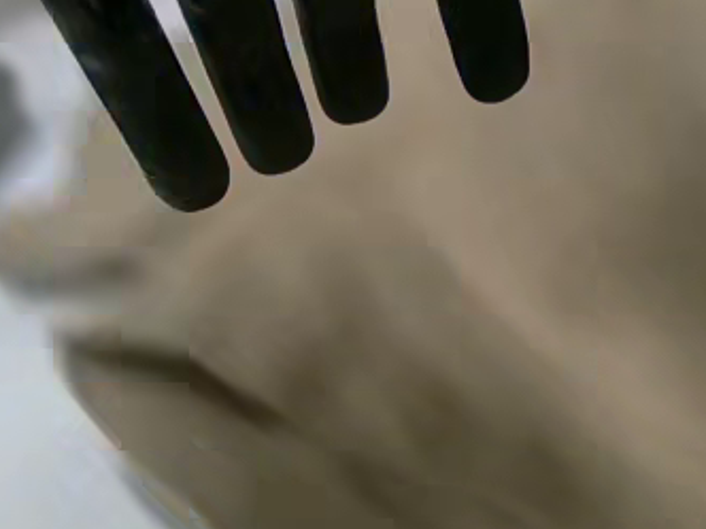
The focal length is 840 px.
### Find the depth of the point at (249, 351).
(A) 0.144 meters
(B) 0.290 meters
B

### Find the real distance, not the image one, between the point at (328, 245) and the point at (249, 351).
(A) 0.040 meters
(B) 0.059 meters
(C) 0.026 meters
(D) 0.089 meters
B

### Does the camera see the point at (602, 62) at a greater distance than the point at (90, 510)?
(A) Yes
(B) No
A

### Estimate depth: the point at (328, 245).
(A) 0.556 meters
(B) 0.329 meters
B

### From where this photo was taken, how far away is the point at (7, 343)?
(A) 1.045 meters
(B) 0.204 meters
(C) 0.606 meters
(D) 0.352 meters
D

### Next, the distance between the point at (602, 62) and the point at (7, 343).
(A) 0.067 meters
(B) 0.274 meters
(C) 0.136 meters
B

